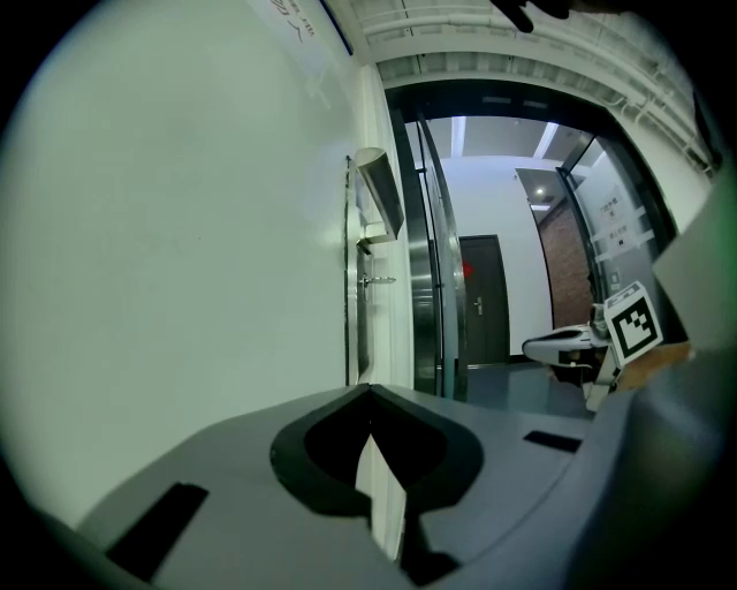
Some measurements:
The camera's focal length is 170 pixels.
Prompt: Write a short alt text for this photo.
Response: Gripper facing a pale door with a metal handle

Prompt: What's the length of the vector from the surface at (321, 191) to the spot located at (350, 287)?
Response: My estimate is 11.0 cm.

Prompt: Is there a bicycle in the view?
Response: No, there isn't one.

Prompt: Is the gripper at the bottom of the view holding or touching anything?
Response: No, its jaws don't appear to be holding or touching anything.

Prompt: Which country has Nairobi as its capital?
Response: Nairobi is the capital of Kenya.

